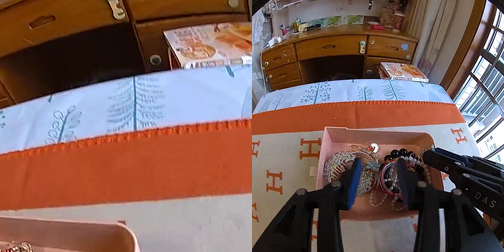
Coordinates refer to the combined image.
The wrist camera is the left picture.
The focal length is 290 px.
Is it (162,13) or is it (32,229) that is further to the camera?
(162,13)

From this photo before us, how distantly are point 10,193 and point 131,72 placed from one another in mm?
868

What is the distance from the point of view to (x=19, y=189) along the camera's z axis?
0.251 m

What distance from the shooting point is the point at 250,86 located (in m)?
0.289

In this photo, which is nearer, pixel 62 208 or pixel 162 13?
pixel 62 208

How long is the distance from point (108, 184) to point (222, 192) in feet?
0.307

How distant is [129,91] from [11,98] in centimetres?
78.0

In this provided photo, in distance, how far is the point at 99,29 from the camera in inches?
34.41

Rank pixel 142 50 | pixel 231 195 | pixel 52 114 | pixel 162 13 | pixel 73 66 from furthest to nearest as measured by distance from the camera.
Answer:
pixel 73 66 > pixel 142 50 > pixel 162 13 > pixel 52 114 > pixel 231 195

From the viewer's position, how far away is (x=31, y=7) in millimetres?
754

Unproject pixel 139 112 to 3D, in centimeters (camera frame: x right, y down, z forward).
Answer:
(1.3, -1.4, 29.2)

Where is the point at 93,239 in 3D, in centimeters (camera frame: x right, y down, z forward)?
(-2.0, 7.0, 16.7)

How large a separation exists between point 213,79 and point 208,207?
16.5cm

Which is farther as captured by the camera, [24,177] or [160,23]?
[160,23]

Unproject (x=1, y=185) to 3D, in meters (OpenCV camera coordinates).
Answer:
(-0.124, 0.057, 0.261)

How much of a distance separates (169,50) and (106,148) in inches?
16.64

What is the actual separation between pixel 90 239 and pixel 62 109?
0.197m

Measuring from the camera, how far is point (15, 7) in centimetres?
75.0

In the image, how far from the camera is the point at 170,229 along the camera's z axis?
189 millimetres

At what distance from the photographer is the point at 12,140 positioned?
0.315 m

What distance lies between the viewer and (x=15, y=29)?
80.4cm

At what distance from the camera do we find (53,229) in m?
0.169

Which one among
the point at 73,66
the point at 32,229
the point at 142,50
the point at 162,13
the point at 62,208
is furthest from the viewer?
the point at 73,66
